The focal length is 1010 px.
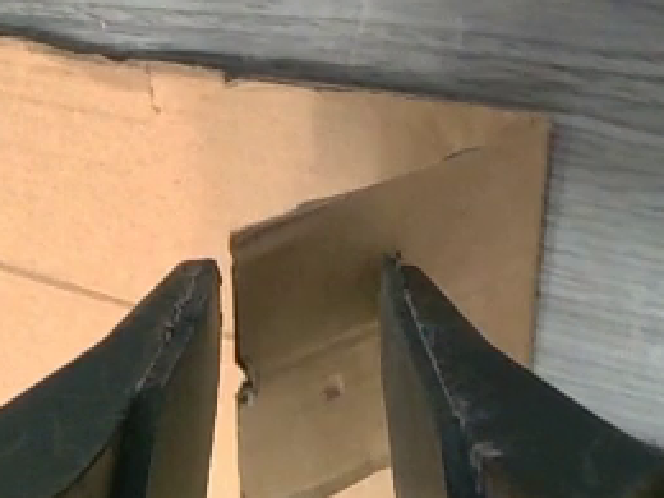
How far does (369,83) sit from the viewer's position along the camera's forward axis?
172 millimetres

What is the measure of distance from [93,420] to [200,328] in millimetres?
35

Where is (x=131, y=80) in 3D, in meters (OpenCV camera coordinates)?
(-0.040, -0.033, 0.195)

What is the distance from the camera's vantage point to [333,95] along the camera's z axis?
0.176 metres

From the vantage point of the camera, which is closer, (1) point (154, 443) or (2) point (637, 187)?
(1) point (154, 443)

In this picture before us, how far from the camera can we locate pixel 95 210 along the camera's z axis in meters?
0.215

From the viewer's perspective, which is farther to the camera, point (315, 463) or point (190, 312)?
point (315, 463)

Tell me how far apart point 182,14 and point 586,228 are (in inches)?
3.23

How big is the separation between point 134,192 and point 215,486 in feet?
0.235

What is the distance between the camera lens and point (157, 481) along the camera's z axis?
0.090 m

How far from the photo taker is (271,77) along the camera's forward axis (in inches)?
7.11

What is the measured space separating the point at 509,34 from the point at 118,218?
0.096m

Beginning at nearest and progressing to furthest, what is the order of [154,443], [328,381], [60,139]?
[154,443] < [328,381] < [60,139]

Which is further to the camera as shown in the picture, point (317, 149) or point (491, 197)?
point (317, 149)

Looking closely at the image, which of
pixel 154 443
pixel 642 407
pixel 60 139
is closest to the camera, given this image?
pixel 154 443

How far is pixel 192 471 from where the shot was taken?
11.5 centimetres

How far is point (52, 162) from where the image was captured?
0.214 meters

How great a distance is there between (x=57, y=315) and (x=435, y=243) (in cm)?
11.4

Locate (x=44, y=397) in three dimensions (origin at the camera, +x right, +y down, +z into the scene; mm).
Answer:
(-27, 14, 95)

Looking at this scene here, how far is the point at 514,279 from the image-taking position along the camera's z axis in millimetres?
171

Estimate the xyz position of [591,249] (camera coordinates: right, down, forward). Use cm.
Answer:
(4.3, 0.0, 16.7)

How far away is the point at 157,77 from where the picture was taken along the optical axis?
7.56 inches

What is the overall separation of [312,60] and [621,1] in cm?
5.4
